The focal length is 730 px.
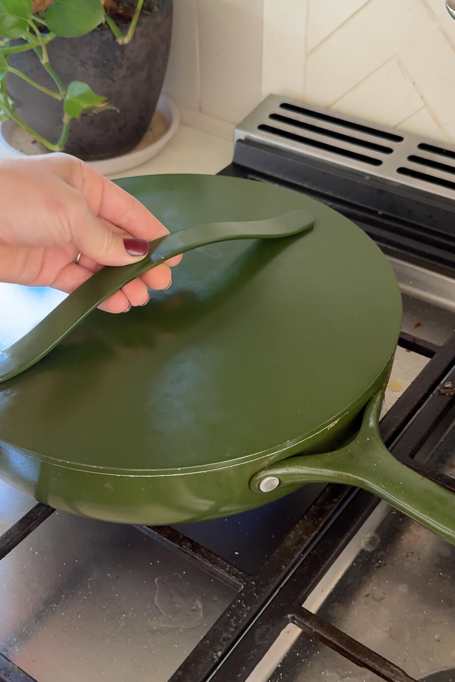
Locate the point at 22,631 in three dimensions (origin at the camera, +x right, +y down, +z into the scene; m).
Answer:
(-0.13, 0.18, 0.46)

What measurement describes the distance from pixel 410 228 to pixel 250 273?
9.0 inches

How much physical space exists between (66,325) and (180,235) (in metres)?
0.10

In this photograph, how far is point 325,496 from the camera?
0.47 metres

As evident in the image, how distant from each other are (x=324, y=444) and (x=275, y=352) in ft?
0.21

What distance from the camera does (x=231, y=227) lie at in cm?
50

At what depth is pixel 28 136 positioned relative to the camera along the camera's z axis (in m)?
0.83

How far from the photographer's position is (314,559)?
45cm

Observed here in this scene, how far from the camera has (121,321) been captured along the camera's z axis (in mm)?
471

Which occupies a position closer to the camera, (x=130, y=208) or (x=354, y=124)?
(x=130, y=208)

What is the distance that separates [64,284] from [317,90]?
1.26ft

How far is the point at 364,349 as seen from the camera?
438 mm

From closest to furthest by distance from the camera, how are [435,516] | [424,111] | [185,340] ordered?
1. [435,516]
2. [185,340]
3. [424,111]

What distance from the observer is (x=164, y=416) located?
404mm

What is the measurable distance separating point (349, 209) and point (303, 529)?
1.13 feet

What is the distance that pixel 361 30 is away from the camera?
68cm

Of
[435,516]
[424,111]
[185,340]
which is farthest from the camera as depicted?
[424,111]

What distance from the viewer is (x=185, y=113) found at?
878mm

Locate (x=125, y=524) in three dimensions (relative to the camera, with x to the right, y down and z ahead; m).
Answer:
(-0.07, 0.12, 0.49)

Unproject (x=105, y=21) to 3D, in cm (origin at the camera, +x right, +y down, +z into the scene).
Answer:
(-12, -31, 69)

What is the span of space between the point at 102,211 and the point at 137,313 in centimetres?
8

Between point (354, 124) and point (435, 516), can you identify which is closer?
point (435, 516)
